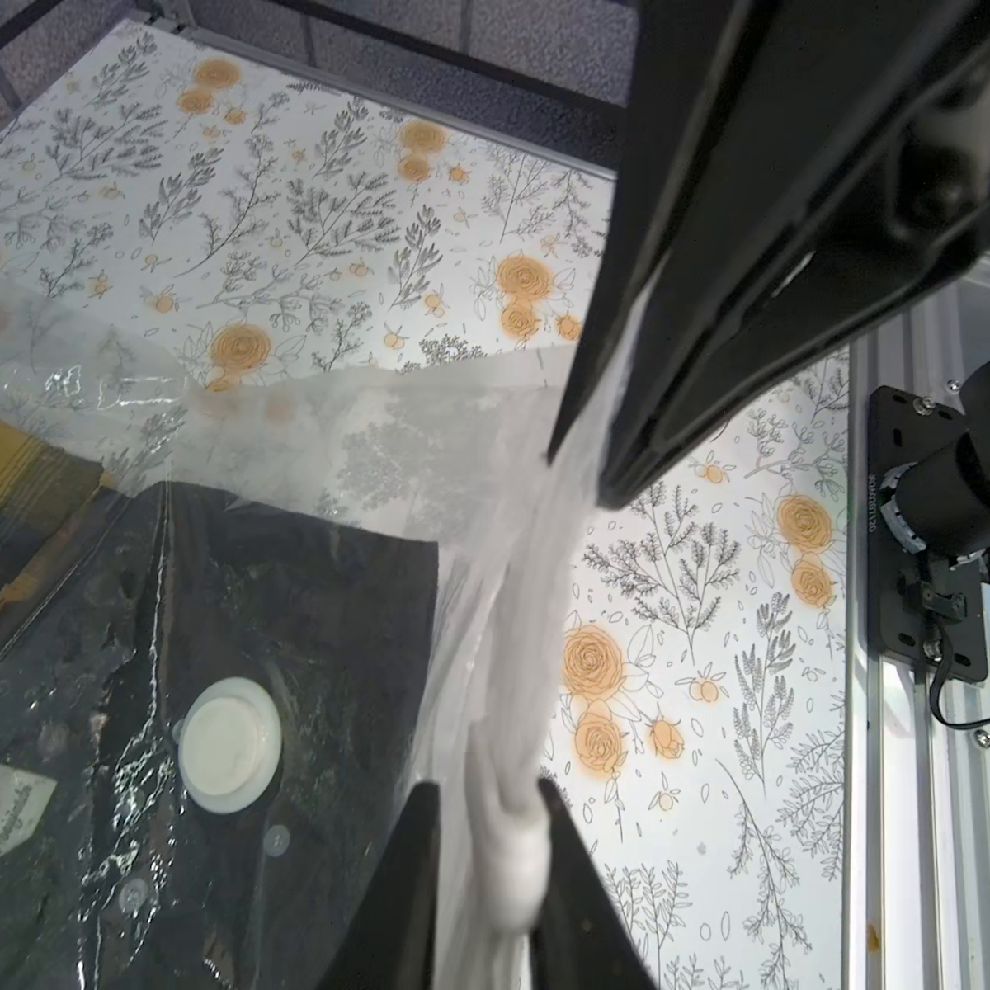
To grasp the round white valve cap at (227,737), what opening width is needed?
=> 45 millimeters
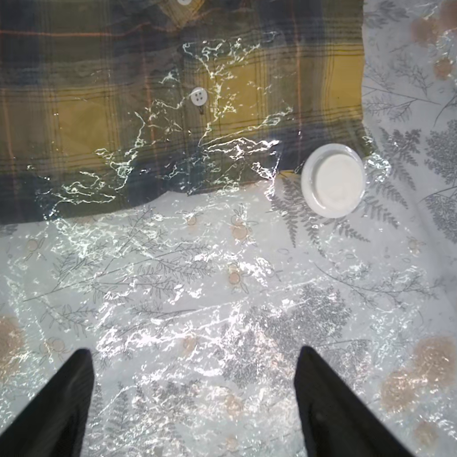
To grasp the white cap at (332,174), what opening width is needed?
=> 46 millimeters
